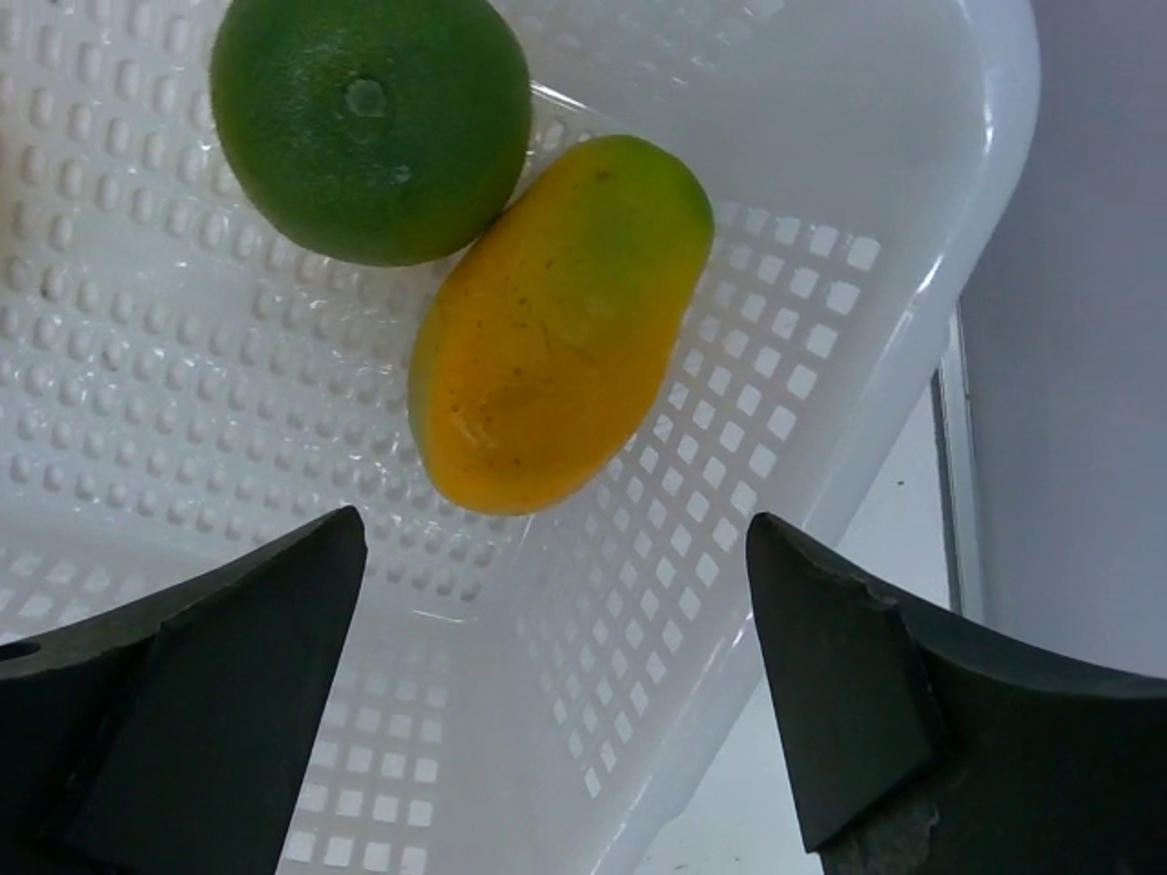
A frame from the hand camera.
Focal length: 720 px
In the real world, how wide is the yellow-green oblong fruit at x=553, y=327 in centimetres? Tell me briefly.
About 6.2 centimetres across.
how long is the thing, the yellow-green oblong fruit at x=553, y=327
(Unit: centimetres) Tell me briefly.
That's around 10.7 centimetres.
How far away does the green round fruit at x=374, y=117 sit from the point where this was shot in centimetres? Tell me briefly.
It's roughly 15.3 centimetres from the lens.
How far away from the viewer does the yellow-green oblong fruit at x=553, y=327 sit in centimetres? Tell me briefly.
It's roughly 17.2 centimetres from the lens.
